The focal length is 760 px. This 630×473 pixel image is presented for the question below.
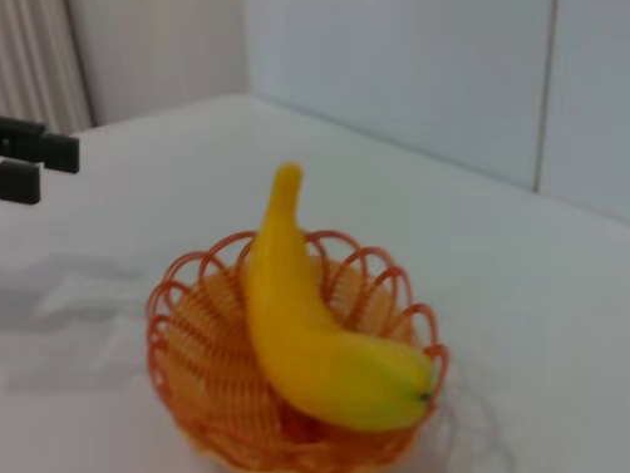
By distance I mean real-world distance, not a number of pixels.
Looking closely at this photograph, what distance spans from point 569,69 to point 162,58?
82.1cm

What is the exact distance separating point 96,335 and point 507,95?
313 mm

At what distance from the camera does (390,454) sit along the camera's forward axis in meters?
0.263

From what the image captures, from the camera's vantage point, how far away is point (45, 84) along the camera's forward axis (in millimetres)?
1498

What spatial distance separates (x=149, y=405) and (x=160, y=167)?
0.331 metres

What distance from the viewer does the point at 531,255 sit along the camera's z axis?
17.68 inches

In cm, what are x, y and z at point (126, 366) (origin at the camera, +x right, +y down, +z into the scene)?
(-9.5, 6.6, 38.0)

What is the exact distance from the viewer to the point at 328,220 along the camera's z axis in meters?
0.520

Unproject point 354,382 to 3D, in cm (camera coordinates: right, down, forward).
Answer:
(1.4, 5.1, 26.4)

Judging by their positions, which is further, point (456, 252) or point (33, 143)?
point (456, 252)

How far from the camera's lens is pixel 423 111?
23.77 inches

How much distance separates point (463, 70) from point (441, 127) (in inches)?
2.06

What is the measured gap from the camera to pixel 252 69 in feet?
2.638

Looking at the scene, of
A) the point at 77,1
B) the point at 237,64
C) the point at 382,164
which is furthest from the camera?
the point at 77,1

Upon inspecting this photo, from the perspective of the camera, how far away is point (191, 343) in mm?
348

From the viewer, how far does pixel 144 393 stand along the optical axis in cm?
35.9

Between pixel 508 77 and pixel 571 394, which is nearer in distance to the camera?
pixel 571 394

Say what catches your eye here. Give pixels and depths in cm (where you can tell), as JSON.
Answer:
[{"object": "basket", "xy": [202, 369], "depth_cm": 34.0}, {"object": "banana", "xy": [316, 330]}]
